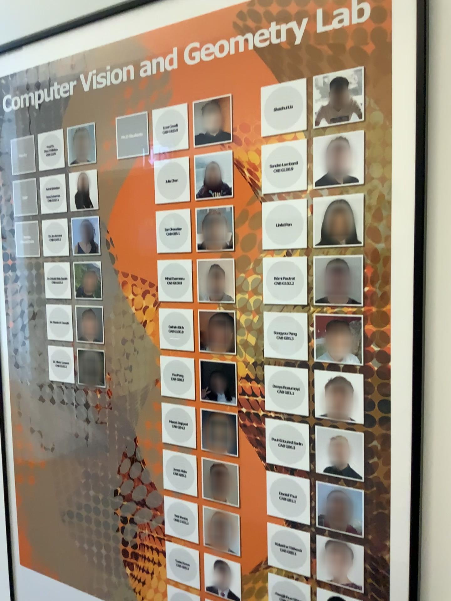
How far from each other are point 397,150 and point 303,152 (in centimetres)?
14

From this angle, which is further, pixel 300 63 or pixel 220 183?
pixel 220 183

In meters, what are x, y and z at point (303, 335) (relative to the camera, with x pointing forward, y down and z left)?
(0.78, 0.07, -0.12)

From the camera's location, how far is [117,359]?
3.20 feet

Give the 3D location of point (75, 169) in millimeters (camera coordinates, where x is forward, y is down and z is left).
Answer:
(999, -249, 298)

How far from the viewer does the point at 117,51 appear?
0.93m

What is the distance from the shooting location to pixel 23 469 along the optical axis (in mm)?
1152

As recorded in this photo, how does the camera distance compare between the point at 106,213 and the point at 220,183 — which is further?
the point at 106,213

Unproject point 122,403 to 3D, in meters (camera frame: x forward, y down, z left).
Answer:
(0.98, 0.21, 0.20)

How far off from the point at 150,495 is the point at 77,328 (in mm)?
359

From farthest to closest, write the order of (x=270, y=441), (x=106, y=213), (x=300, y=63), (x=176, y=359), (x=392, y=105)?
1. (x=106, y=213)
2. (x=176, y=359)
3. (x=270, y=441)
4. (x=300, y=63)
5. (x=392, y=105)

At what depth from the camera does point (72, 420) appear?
3.45 ft

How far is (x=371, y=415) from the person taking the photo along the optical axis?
29.1 inches

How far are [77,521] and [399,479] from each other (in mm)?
697

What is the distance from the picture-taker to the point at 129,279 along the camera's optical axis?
945 mm

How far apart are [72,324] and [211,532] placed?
486 mm

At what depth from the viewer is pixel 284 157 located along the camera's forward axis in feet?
2.56

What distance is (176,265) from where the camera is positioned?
89 centimetres

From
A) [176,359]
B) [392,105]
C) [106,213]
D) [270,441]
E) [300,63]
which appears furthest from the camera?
[106,213]

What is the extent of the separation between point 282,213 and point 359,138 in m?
0.16

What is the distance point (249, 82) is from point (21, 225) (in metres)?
0.60

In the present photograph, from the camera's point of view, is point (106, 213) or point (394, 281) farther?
point (106, 213)

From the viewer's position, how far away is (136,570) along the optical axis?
99 cm
